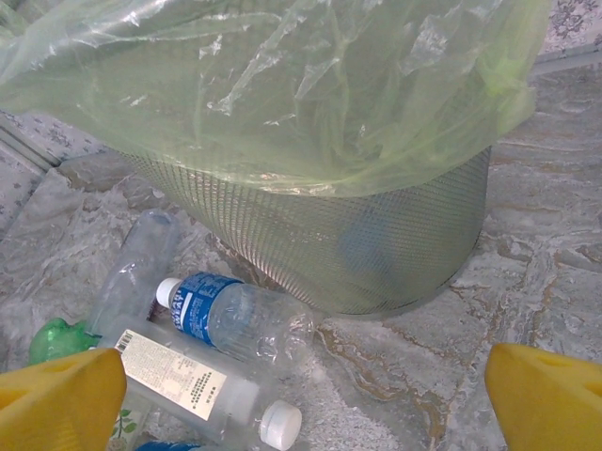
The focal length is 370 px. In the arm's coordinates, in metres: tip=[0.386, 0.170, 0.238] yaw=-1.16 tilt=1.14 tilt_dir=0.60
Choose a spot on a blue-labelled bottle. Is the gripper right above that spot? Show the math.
Blue-labelled bottle: pixel (235, 316)
Going straight down, the gripper lands: below the picture
Offset right in the picture ≈ -0.123 m
Offset up in the picture ≈ 0.097 m
Picture right, in the arm's axes = (cos(yaw), sin(yaw)) = (cos(-1.16), sin(-1.16)) = (0.399, -0.917)
Picture up, in the arm's axes = (-sin(yaw), cos(yaw)) = (0.917, 0.399)
Move = offset right * picture right + offset up * picture up = -0.123 * (0.399, -0.917) + 0.097 * (0.917, 0.399) = (0.040, 0.151) m
New position = tip + move = (0.386, 0.170) + (0.040, 0.151) = (0.426, 0.321) m
Length of the move = sqrt(0.040^2 + 0.151^2) = 0.156 m
Lined up (within 0.02 m)? 0.156 >= 0.02, so no
